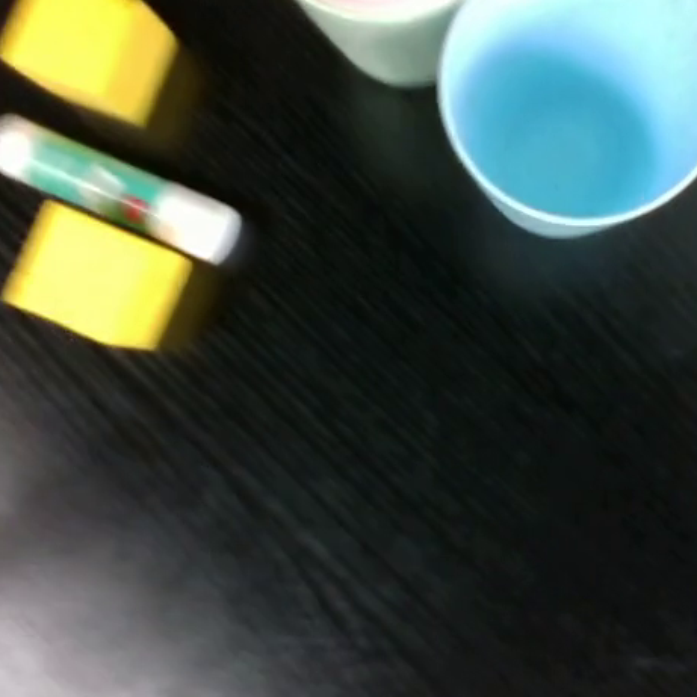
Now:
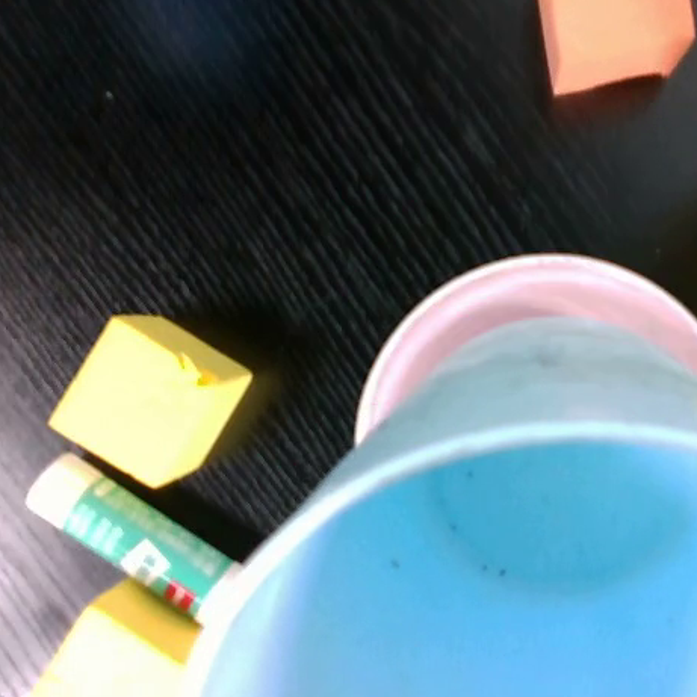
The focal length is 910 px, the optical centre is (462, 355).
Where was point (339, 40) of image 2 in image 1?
out of view
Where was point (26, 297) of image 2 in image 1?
out of view
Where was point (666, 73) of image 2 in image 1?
out of view
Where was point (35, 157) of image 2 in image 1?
out of view
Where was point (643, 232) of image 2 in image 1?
out of view
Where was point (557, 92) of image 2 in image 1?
out of view
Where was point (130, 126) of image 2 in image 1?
out of view
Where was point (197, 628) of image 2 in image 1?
[158, 246]
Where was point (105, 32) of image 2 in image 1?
out of view
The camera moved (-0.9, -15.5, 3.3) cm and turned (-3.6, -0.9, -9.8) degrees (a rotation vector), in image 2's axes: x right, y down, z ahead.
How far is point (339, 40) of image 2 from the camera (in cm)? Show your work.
Same point in image 1: out of view, so can't triangulate
Depth by eye ≈ 27.6 cm
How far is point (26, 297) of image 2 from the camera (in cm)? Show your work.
Same point in image 1: out of view, so can't triangulate
Depth by eye ≈ 28.3 cm
